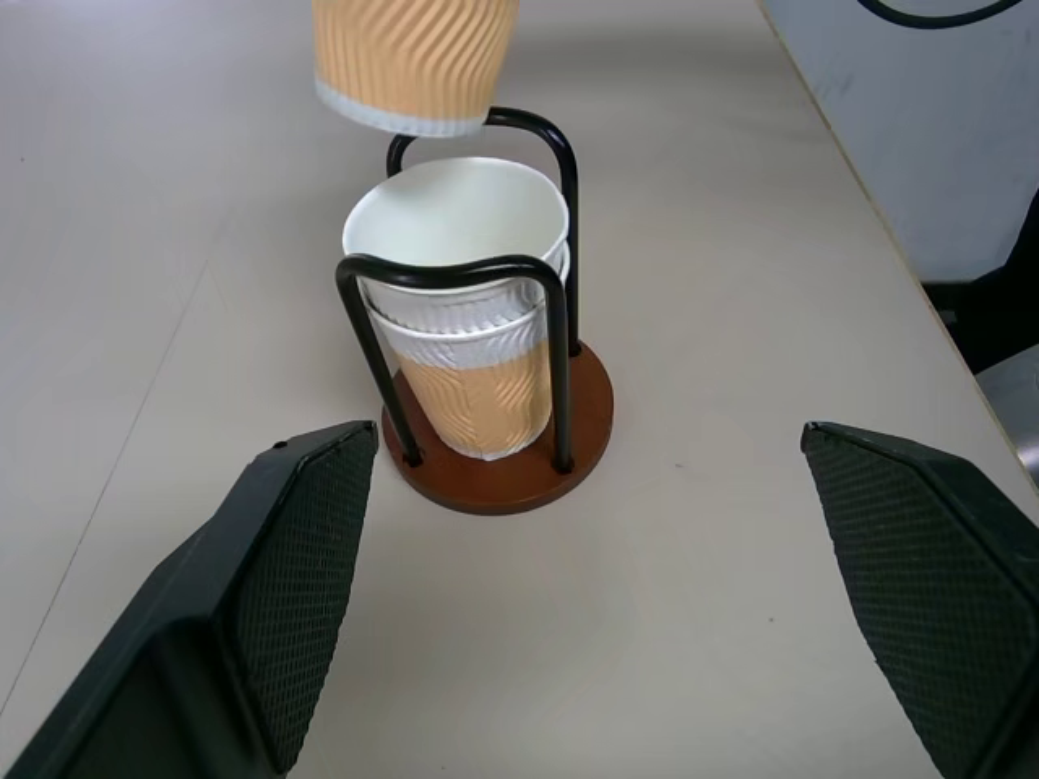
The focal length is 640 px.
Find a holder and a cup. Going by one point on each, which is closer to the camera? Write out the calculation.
Holder: pixel (528, 479), depth ≈ 24.3 cm
Cup: pixel (406, 65), depth ≈ 16.9 cm
Compare the depths: 16.9 < 24.3
Closer: cup
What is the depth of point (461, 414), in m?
0.223
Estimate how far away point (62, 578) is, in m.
0.258
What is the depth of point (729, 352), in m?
0.296
